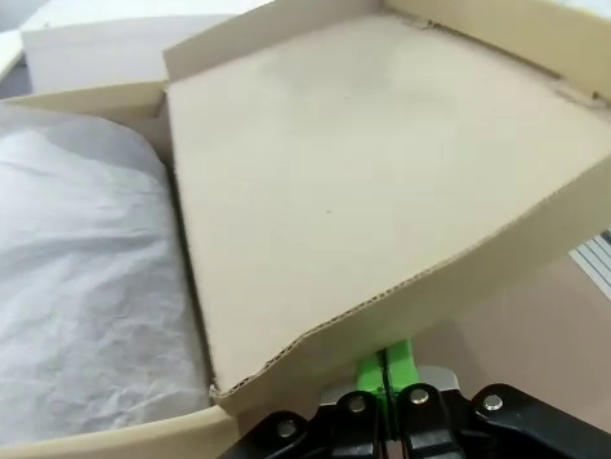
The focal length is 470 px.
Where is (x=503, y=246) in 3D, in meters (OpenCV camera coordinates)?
(0.053, 0.005, 0.117)

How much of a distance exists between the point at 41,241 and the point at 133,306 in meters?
0.07

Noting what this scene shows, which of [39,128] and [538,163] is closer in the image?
[538,163]

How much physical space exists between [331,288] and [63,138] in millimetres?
282

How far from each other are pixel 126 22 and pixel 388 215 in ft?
1.50

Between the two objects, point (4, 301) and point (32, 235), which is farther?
point (32, 235)

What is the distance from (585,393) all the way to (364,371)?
0.921 ft

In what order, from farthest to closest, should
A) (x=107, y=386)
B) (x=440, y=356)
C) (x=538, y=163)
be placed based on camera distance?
1. (x=440, y=356)
2. (x=107, y=386)
3. (x=538, y=163)

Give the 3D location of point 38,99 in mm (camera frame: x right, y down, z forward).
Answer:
(-231, -112, 349)

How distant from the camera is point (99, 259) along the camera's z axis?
9.95 inches

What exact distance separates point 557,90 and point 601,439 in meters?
0.19

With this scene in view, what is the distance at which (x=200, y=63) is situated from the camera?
0.39m

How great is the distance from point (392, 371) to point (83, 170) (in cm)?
28.5

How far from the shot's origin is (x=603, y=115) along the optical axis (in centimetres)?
18.4

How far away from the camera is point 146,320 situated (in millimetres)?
244

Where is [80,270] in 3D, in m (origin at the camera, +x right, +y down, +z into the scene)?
(-0.124, 0.022, 0.239)

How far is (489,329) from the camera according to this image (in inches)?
13.76

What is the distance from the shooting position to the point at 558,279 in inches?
16.08

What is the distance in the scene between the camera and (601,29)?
6.54 inches

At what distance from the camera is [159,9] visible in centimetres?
52.8

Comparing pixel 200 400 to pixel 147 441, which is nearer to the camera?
pixel 147 441

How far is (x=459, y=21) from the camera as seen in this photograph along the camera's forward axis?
11.13 inches

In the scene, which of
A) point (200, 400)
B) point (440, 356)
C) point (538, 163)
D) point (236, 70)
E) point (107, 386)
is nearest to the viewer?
point (538, 163)
